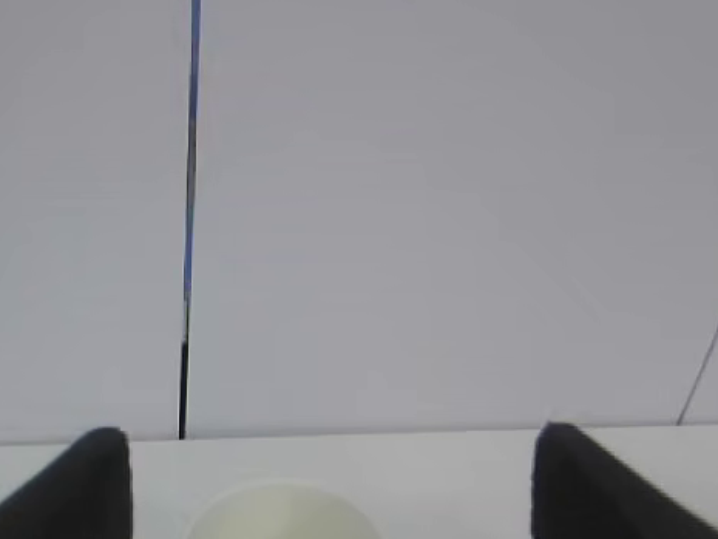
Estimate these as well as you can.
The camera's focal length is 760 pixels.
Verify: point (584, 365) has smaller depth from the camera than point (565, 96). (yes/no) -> No.
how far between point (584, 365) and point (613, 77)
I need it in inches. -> 9.5 inches.
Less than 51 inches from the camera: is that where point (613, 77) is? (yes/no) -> Yes.
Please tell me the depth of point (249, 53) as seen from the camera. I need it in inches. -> 18.5 inches.
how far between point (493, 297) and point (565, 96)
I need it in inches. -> 6.3 inches.
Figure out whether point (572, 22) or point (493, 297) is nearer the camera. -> Point (572, 22).
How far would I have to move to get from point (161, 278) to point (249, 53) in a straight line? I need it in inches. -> 6.6 inches.
